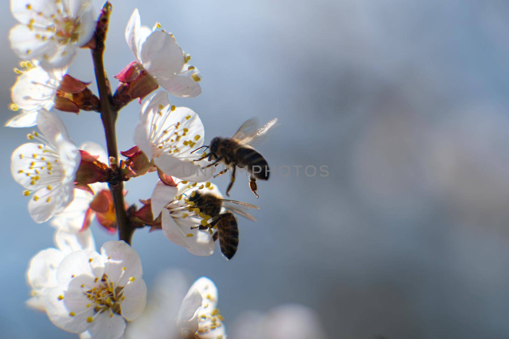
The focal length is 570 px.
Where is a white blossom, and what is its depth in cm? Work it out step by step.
Position in the image: (47, 167)
Edge pixels: (44, 221), (49, 112)
Size in the image = √((49 − 44)² + (221 − 112)²) = 109 px
Physical size ≈ 2.0 cm
Distance from the camera = focal length × physical size ÷ size in the image = 570 × 2.0 ÷ 109 = 10.5 cm
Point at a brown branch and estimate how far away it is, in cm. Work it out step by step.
Position in the image: (110, 125)
Edge pixels: (104, 5), (128, 243)
Size in the image = √((128 − 104)² + (243 − 5)²) = 239 px
Physical size ≈ 4.3 cm
Distance from the camera = focal length × physical size ÷ size in the image = 570 × 4.3 ÷ 239 = 10.3 cm
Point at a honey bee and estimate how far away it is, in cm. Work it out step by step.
Position in the image: (240, 153)
Edge pixels: (215, 176), (273, 119)
Size in the image = √((273 − 215)² + (176 − 119)²) = 81 px
Physical size ≈ 1.8 cm
Distance from the camera = focal length × physical size ÷ size in the image = 570 × 1.8 ÷ 81 = 12.7 cm
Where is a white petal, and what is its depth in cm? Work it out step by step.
Position in the image: (183, 168)
Edge pixels: (154, 160), (212, 176)
Size in the image = √((212 − 154)² + (176 − 160)²) = 60 px
Physical size ≈ 1.1 cm
Distance from the camera = focal length × physical size ÷ size in the image = 570 × 1.1 ÷ 60 = 10.4 cm
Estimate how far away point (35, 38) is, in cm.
9.9
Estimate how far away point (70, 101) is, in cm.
10.3
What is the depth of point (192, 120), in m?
0.114
